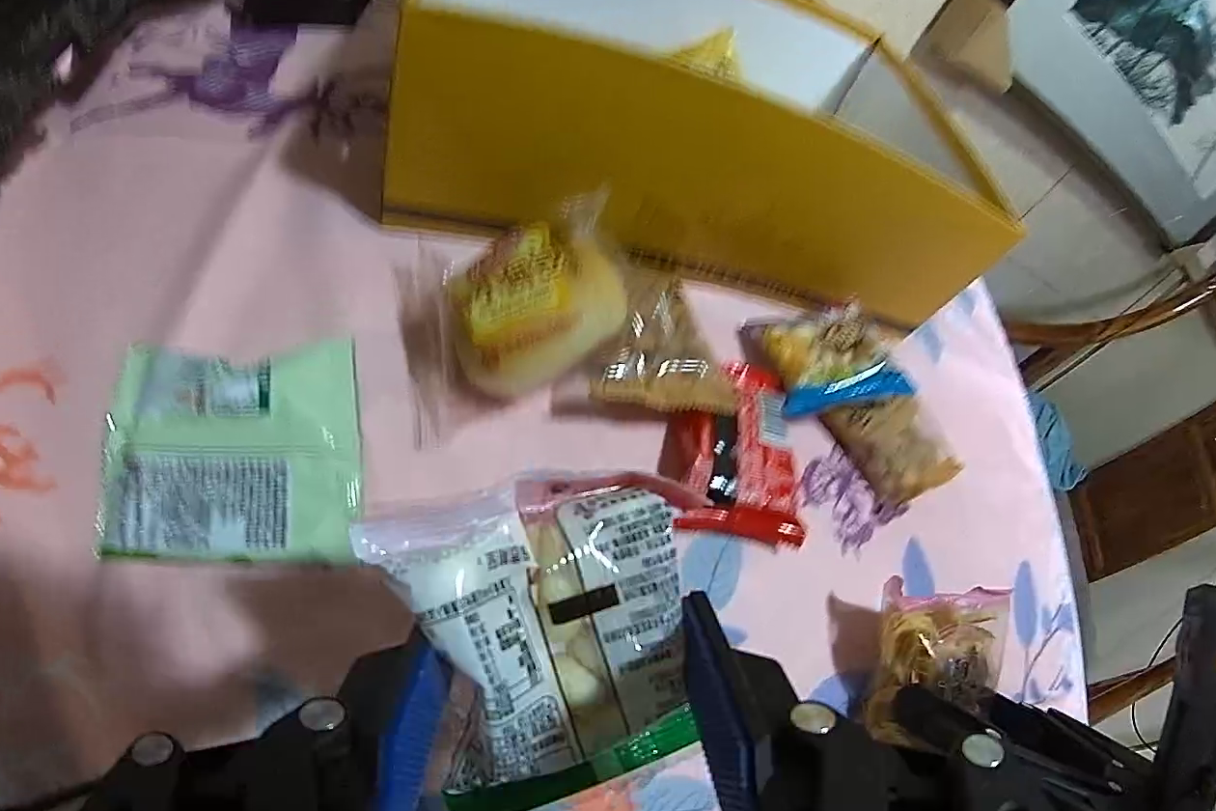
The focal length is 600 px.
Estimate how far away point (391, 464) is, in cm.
21.9
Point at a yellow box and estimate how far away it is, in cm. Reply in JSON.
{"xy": [814, 176], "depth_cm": 22.7}
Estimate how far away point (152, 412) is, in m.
0.18
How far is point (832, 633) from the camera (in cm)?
24.1
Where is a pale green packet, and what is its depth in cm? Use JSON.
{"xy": [224, 460], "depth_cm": 18.6}
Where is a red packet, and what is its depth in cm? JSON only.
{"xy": [733, 460], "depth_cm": 23.6}
